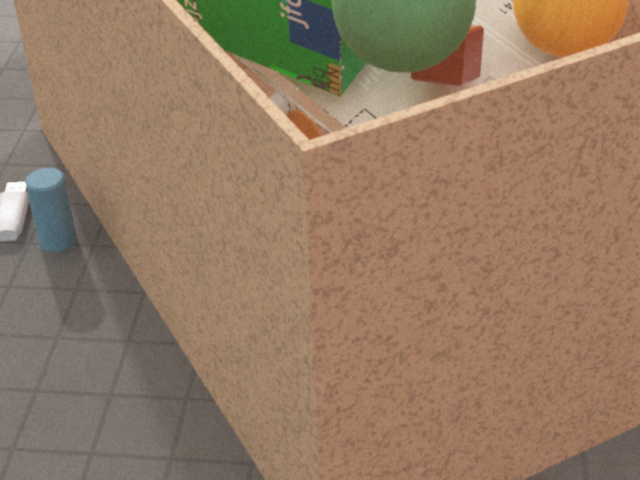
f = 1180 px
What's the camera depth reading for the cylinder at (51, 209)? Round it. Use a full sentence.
The cylinder at (51, 209) has a depth from the camera of 67 centimetres.
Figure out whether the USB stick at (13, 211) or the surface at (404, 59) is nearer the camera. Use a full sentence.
The surface at (404, 59) and the USB stick at (13, 211) differ in depth, and the closer of them is the surface at (404, 59).
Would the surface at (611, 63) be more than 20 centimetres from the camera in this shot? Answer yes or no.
yes
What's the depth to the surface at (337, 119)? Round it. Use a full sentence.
As far as I can tell, the surface at (337, 119) is 63 centimetres from the camera.
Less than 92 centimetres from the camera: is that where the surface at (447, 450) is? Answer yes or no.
yes
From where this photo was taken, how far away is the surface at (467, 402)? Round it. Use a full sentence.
Seen from the camera, the surface at (467, 402) lies at a depth of 49 centimetres.
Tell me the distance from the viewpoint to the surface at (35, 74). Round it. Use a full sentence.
The z-distance from the camera to the surface at (35, 74) is 74 centimetres.
